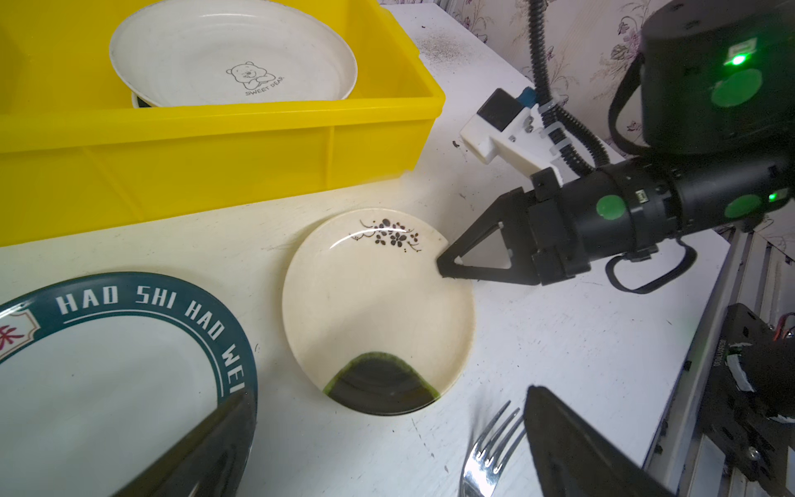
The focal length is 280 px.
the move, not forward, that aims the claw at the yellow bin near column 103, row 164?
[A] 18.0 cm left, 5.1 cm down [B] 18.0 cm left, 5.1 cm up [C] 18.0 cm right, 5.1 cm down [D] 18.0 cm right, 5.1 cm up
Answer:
B
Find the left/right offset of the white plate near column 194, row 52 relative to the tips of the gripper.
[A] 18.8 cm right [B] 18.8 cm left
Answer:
B
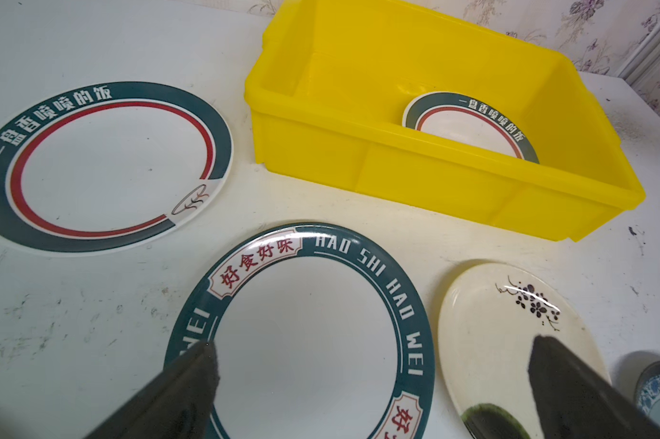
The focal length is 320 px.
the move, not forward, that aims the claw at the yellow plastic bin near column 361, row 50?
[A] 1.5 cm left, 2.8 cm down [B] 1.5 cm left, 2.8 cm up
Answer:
B
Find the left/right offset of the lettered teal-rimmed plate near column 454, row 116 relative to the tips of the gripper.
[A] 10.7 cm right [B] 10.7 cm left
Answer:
A
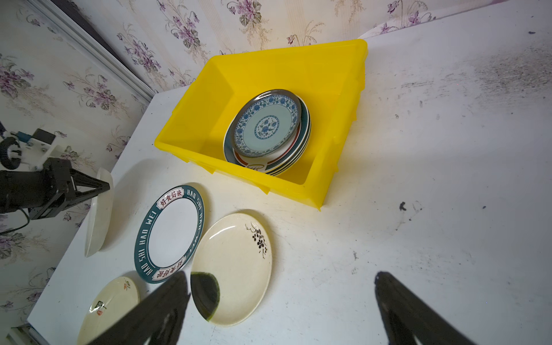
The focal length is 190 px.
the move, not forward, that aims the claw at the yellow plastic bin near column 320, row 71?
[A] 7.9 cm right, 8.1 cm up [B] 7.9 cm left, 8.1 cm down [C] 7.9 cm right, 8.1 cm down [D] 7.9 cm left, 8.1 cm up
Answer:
A
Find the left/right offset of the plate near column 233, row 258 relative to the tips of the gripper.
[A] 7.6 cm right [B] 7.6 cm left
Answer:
B
